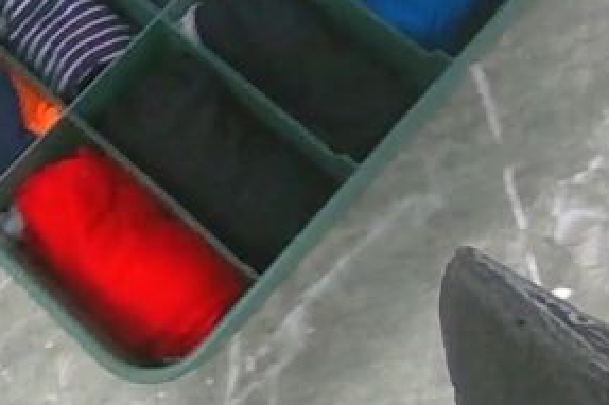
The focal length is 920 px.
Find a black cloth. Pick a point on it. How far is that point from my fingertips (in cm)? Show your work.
Where the fingertips would meet: pixel (174, 257), depth ≈ 14.9 cm
Black cloth: pixel (268, 28), depth ≈ 40.1 cm
Forward = object depth - fingertip depth = 40.1 - 14.9 = 25.2 cm
Right of the fingertips ≈ 3.1 cm
Down from the fingertips ≈ -7.0 cm
Straight-line distance = √(forward² + right² + down²) = √(25.2² + 3.1² + (-7.0)²) = 26.3 cm
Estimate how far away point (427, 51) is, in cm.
39.8
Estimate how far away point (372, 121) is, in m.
0.394
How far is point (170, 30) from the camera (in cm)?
40.6
